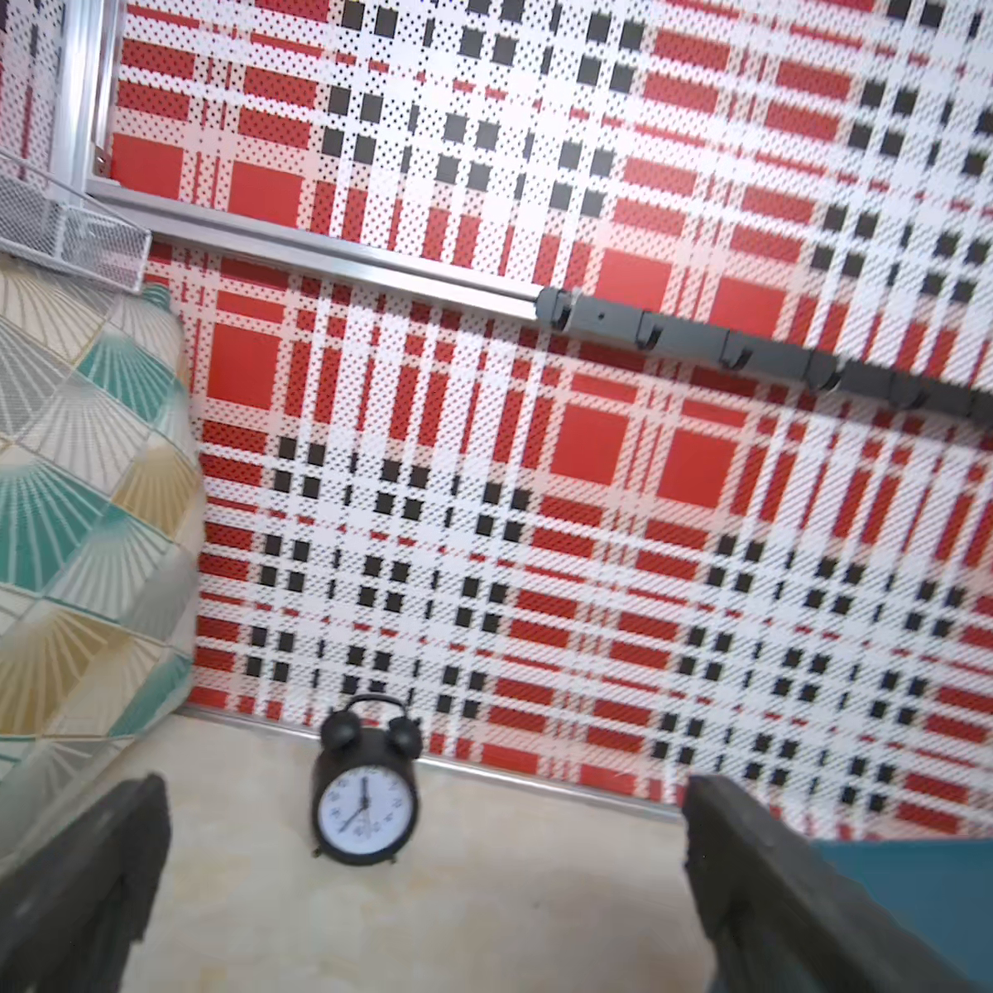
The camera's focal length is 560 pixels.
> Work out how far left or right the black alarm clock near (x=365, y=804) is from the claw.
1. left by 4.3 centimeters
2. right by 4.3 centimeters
1.
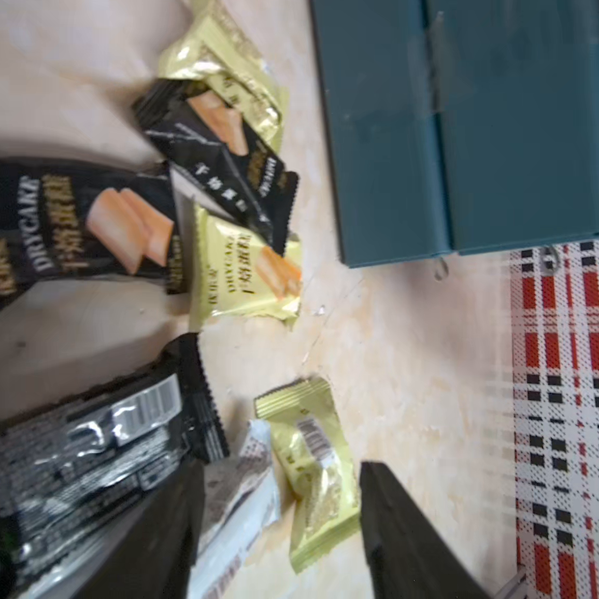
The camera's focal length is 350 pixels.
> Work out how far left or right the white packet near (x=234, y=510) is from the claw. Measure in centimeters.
left by 1.8 centimeters
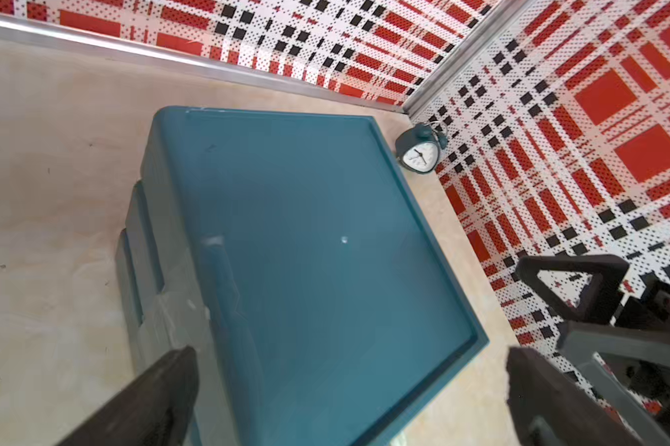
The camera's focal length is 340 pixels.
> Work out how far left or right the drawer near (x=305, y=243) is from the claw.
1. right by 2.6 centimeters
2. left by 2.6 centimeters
2.
